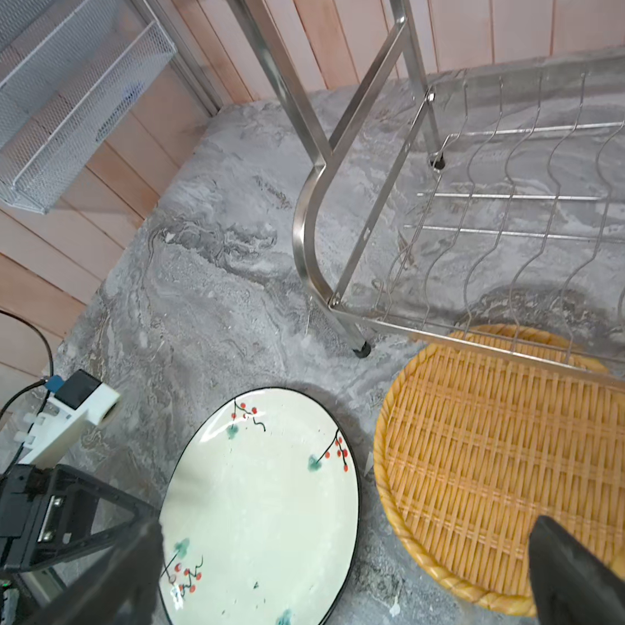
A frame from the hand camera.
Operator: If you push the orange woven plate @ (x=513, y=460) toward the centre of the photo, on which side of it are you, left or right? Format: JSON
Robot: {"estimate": "right"}
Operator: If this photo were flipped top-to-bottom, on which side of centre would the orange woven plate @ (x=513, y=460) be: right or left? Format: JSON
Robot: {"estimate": "right"}
